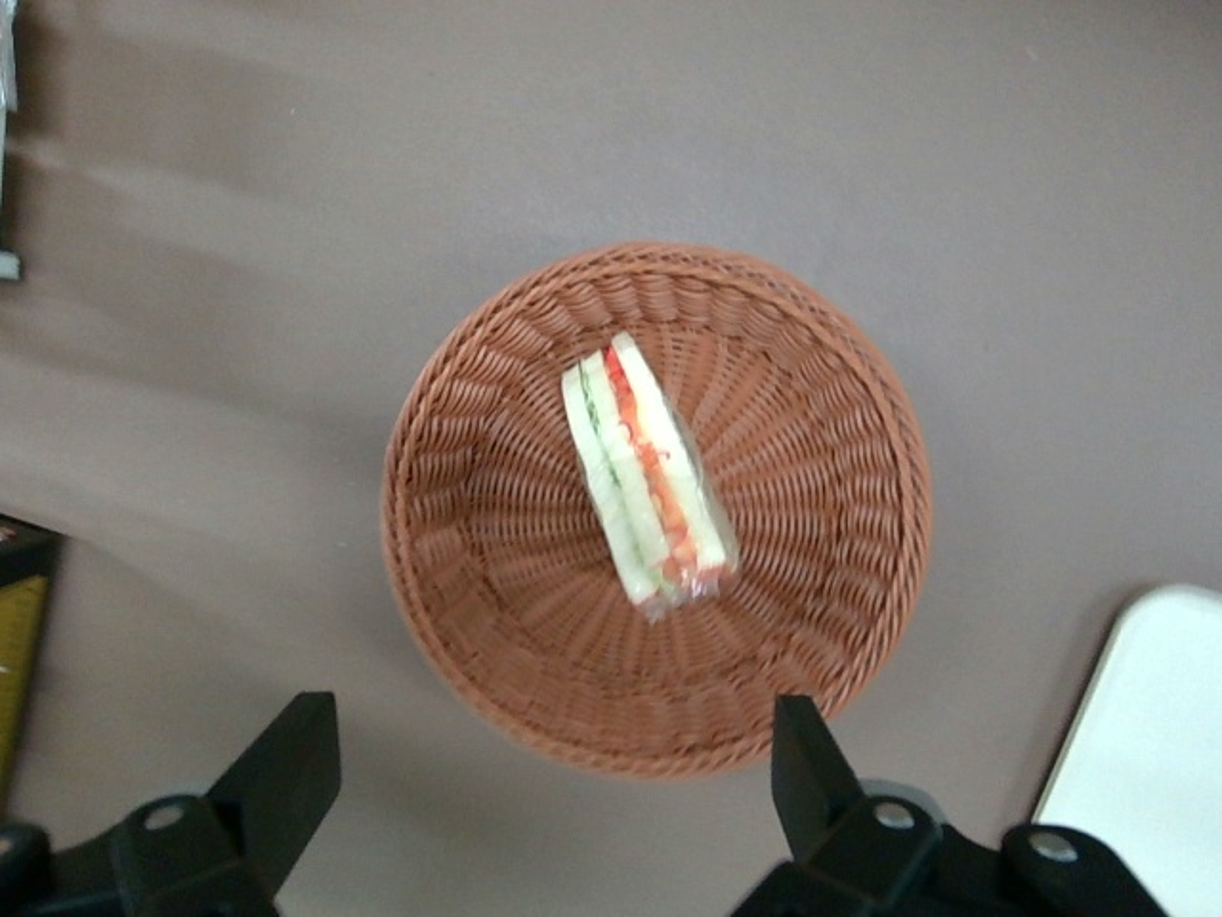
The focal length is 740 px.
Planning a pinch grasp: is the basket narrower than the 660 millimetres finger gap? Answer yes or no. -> Yes
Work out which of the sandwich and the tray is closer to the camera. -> The sandwich
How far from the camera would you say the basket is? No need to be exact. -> 429 millimetres
